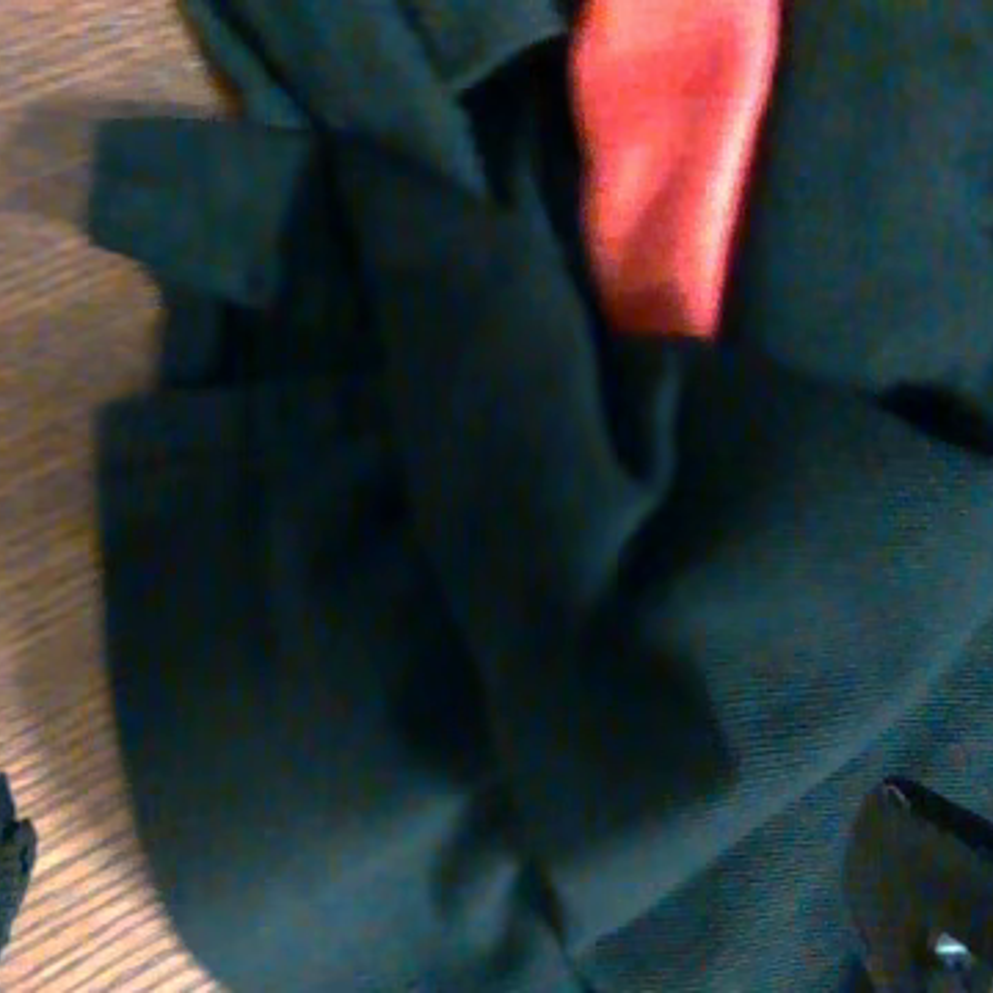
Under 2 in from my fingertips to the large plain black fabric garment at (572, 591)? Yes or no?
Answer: Yes.
